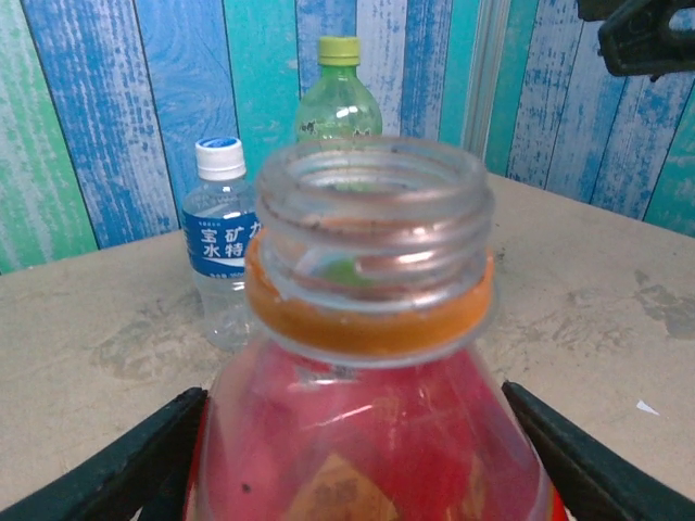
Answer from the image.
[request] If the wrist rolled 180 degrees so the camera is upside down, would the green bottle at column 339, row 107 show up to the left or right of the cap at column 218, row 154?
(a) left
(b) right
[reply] a
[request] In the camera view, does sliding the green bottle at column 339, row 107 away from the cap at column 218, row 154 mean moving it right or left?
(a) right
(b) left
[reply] a
